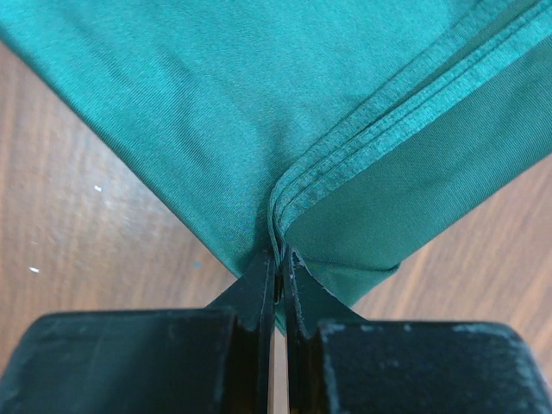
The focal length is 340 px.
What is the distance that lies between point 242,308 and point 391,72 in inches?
4.28

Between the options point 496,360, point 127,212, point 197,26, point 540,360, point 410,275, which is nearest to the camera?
point 496,360

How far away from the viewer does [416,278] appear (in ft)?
0.557

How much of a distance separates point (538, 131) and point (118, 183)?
0.177 m

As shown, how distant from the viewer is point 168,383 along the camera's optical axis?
3.0cm

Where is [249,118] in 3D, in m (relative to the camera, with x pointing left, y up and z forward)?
(0.013, 0.037, 0.135)

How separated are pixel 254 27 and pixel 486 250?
0.150 meters

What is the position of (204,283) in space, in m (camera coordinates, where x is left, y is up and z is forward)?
(0.037, -0.033, 0.159)

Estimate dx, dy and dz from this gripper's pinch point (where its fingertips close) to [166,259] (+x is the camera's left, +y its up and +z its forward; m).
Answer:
(0.052, -0.003, 0.004)

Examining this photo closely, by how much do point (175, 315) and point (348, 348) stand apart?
17mm

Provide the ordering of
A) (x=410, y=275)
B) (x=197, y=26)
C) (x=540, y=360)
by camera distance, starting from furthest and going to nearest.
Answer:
(x=540, y=360)
(x=410, y=275)
(x=197, y=26)

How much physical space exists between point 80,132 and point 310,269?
0.362ft

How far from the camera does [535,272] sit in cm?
17.7

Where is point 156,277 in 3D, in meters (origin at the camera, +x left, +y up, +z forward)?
(0.058, -0.030, 0.156)

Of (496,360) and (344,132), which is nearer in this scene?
(496,360)

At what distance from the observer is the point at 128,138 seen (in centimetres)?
13.1

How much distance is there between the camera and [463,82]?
134mm

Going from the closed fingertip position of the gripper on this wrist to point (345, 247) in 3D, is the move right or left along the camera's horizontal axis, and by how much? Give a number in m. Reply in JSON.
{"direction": "right", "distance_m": 0.029}

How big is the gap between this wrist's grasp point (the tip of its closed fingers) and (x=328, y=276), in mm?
25

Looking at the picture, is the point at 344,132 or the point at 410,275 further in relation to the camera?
the point at 410,275

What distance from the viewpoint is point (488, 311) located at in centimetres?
18.1

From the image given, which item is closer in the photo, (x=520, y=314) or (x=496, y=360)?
(x=496, y=360)

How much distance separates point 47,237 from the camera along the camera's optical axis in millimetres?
145

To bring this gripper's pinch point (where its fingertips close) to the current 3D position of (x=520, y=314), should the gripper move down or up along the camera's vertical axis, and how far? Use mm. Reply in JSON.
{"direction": "down", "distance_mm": 38}

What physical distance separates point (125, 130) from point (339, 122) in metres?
0.084

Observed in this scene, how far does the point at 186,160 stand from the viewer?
136mm

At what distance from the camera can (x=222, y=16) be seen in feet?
0.399
